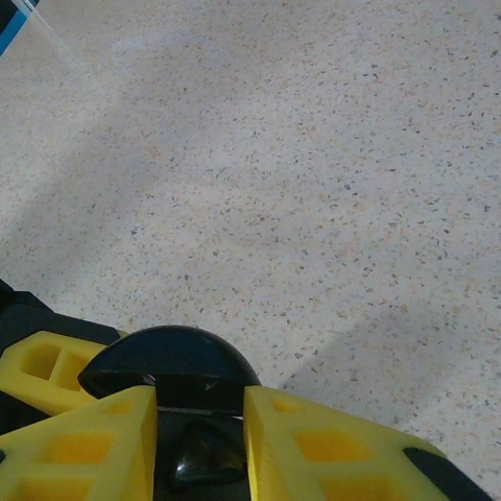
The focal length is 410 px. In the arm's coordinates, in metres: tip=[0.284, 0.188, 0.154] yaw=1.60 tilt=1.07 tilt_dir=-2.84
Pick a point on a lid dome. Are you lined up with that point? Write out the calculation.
Lid dome: pixel (171, 365)
Spot straight below the gripper: (206, 409)
Error right in the image ~ -0.004 m
Error up in the image ~ 0.008 m
Image right, in the arm's axes = (cos(yaw), sin(yaw)) = (cos(1.60), sin(1.60)) = (-0.029, 1.000)
Image up, in the arm's axes = (-sin(yaw), cos(yaw)) = (-1.000, -0.029)
Move = error right * image right + error up * image up = -0.004 * (-0.029, 1.000) + 0.008 * (-1.000, -0.029) = (-0.008, -0.004) m
New position = tip + move = (0.284, 0.188) + (-0.008, -0.004) = (0.276, 0.184) m
Distance to move = sqrt((-0.008)**2 + (-0.004)**2) = 0.009 m
Lined up (within 0.02 m)? 0.009 < 0.02, so yes
